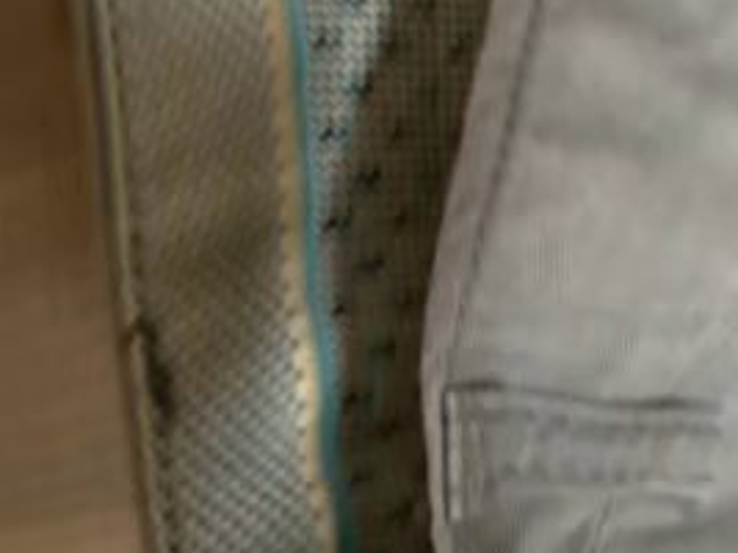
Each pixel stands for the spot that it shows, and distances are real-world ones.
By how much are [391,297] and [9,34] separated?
5.9 cm

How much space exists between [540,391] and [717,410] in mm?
32

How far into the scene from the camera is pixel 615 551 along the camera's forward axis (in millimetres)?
140

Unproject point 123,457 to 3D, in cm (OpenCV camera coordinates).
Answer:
(-3.7, 2.8, 14.2)

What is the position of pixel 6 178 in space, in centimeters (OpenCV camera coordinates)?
(-4.8, -1.3, 12.9)

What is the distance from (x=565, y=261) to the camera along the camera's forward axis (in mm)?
129

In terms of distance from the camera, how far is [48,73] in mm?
125

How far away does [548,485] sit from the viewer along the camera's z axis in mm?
135

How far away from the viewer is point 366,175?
127 mm

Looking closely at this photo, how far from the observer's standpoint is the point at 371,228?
12.8cm

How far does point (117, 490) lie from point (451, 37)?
0.280 feet

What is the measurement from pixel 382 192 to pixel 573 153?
0.027 metres

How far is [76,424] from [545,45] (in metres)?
0.088

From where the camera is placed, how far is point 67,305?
135 millimetres

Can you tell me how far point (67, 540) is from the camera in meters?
0.146

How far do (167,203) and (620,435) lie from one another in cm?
7.5

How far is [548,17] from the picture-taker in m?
0.122

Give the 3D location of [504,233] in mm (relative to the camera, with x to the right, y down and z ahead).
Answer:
(19, -6, 127)
